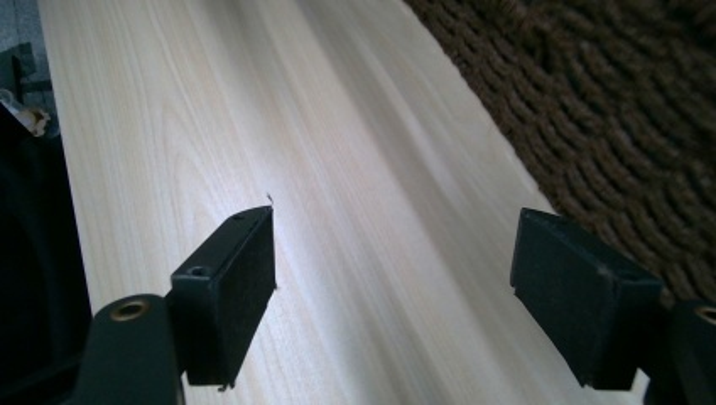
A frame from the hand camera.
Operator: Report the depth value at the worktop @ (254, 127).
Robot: Depth: 22.8 centimeters.
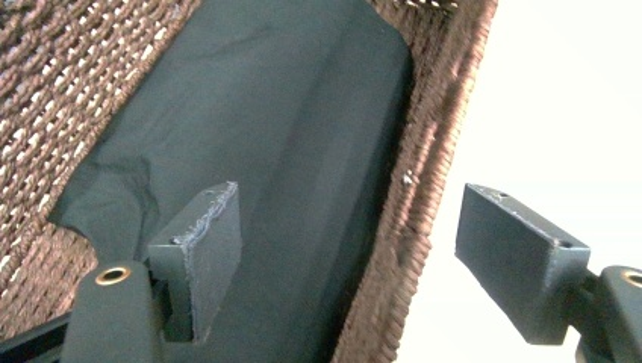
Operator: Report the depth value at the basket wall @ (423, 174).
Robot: Depth: 15.5 centimeters.
